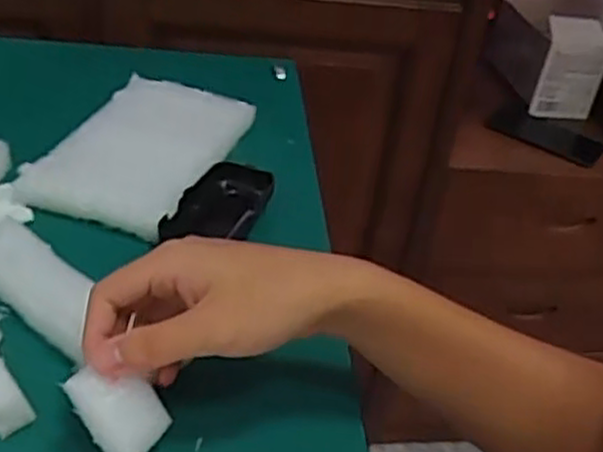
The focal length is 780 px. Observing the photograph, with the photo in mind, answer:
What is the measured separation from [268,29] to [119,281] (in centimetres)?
55.5

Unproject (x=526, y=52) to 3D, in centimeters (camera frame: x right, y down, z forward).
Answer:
(40.0, -30.8, 137.4)

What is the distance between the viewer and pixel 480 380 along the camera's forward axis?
16.33 inches

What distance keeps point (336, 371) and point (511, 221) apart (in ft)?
2.338

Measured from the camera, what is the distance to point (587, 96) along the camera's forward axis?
118.5cm

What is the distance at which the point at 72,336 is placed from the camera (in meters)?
0.460

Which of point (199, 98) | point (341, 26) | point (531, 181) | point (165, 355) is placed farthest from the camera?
point (531, 181)

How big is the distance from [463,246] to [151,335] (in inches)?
33.31

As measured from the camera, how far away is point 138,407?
0.395 m

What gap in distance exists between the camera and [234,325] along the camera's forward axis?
1.226 feet

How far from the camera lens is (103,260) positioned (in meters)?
0.582

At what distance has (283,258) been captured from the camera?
1.326 feet

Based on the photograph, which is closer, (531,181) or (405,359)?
(405,359)

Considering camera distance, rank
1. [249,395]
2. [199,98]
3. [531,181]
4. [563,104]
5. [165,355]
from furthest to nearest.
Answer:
[563,104]
[531,181]
[199,98]
[249,395]
[165,355]

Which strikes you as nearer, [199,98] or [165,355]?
[165,355]

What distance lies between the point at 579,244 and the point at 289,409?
2.725 feet

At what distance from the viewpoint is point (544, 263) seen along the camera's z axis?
117.9 cm

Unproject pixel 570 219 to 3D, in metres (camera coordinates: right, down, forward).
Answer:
(0.393, -0.010, 1.127)

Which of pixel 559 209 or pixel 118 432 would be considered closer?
pixel 118 432

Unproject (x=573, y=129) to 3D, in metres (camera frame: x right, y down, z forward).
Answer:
(0.411, -0.146, 1.166)

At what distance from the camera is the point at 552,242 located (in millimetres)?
1156

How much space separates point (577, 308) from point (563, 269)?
82 millimetres

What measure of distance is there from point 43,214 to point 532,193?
719mm
